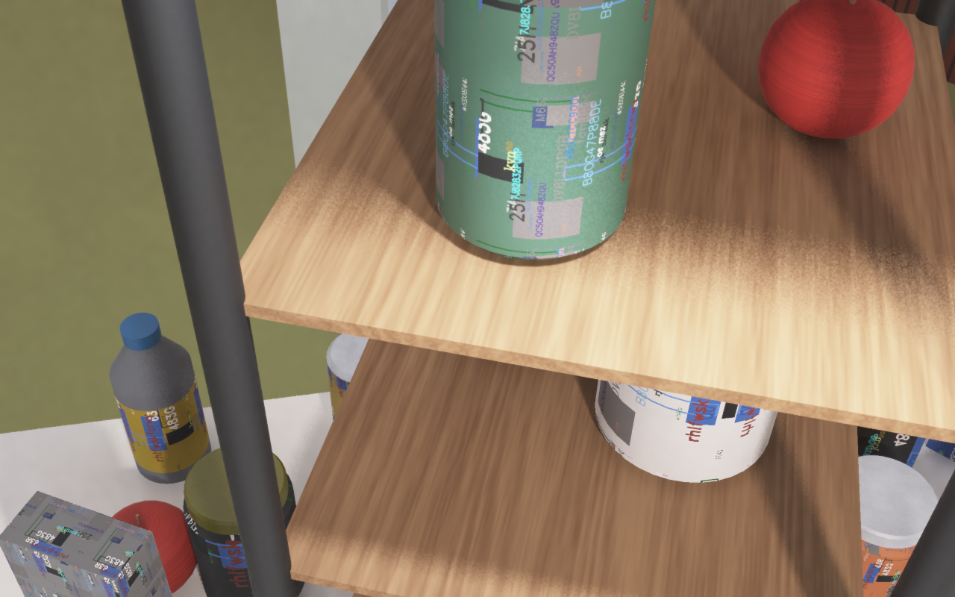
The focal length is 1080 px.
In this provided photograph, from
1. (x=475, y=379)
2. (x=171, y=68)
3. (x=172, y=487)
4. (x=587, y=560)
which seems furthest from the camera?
(x=172, y=487)

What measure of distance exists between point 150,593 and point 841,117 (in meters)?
0.530

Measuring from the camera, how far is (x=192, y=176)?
328 millimetres

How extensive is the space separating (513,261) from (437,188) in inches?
1.57

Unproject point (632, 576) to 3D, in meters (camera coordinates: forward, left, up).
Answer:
(0.488, -0.070, -0.126)

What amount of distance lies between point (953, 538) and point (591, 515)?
187mm

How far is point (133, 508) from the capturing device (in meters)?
0.835

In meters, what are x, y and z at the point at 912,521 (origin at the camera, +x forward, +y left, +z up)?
(0.800, -0.323, -0.165)

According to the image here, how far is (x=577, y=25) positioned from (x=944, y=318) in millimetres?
168

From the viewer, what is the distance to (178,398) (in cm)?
87.9

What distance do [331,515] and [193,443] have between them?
1.470 feet

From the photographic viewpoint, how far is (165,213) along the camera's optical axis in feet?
8.761

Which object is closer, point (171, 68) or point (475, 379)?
point (171, 68)

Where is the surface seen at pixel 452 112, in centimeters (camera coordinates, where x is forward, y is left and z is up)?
(36.2, 0.8, 6.3)

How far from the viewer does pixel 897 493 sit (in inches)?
32.24

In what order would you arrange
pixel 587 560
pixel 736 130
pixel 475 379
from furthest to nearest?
pixel 475 379, pixel 587 560, pixel 736 130

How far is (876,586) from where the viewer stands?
82.7 cm

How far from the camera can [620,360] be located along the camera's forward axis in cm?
35.8

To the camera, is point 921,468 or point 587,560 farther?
point 921,468

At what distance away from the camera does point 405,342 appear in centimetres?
36.9

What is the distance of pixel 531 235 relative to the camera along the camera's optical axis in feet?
1.242

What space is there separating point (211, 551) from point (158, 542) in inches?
2.48

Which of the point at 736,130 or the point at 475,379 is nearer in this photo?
the point at 736,130
